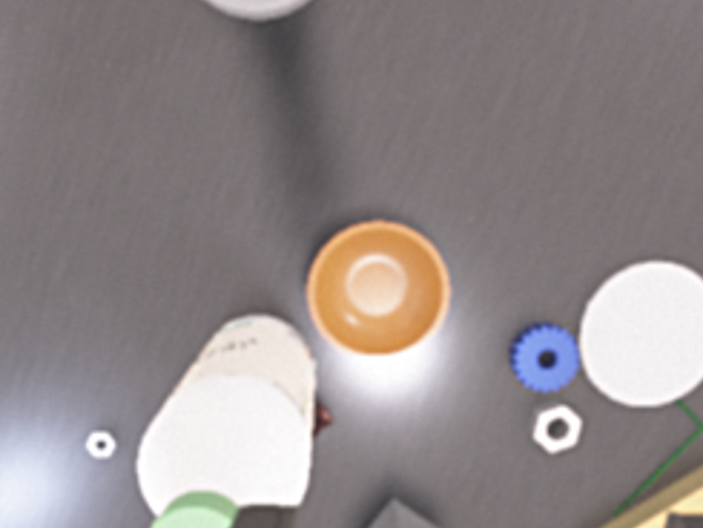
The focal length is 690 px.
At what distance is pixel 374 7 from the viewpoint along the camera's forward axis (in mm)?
396

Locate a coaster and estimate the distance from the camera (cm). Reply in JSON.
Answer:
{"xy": [649, 334], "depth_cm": 42.0}

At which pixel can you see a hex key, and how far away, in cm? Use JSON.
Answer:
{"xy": [670, 457], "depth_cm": 43.3}

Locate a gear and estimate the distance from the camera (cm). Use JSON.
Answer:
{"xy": [549, 368], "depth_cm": 41.1}

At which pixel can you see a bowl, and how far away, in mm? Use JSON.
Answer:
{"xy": [377, 291], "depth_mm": 412}

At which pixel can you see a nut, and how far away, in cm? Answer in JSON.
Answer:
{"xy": [560, 434], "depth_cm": 42.4}

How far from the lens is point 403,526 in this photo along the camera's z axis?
0.40 m

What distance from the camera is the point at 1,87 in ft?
1.30

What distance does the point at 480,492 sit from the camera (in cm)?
43.4

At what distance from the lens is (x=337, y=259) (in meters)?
0.40

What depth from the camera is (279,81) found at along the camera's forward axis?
0.40m

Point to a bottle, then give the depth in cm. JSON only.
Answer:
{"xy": [228, 443], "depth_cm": 24.9}
